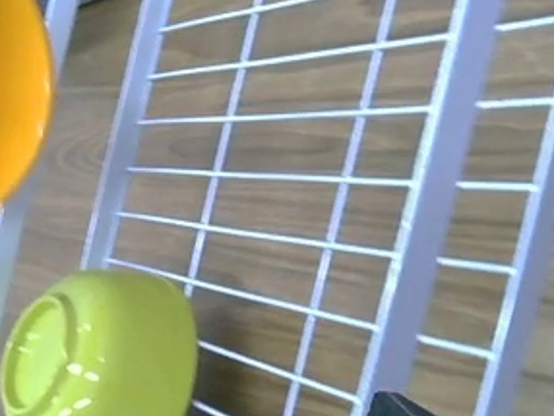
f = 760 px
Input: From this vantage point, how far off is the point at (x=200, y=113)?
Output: about 47.0 cm
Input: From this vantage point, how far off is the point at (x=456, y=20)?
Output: about 20.0 cm
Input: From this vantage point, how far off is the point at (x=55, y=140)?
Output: about 62.0 cm
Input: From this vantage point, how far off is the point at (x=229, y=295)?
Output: about 40.3 cm
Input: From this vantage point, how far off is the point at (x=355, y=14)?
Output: about 39.2 cm
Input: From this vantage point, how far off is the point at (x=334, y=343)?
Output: about 34.1 cm
